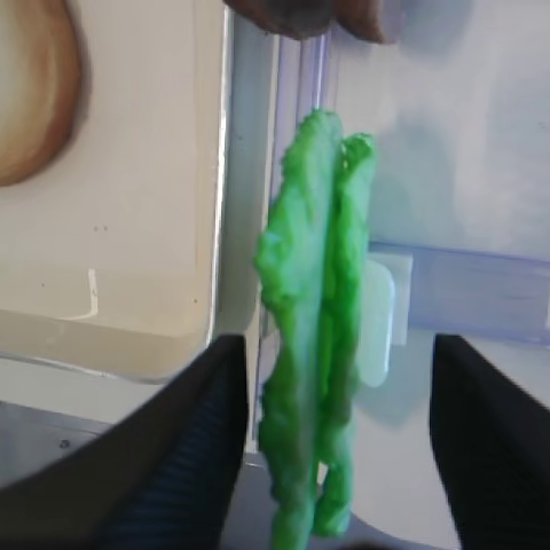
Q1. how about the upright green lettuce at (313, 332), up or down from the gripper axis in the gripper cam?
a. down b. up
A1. b. up

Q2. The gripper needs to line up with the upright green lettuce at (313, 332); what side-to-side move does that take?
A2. Left by 5 millimeters.

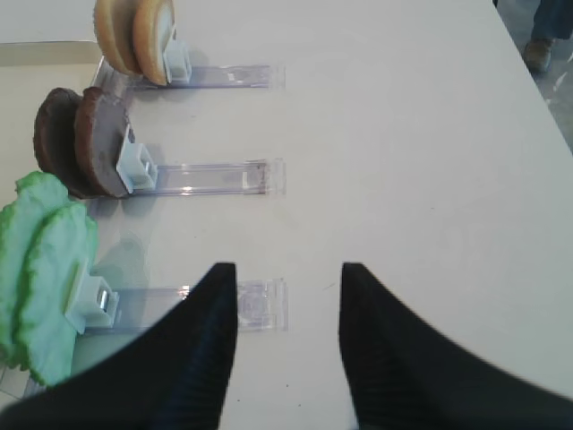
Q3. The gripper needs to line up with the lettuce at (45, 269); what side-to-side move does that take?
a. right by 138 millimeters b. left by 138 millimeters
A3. b. left by 138 millimeters

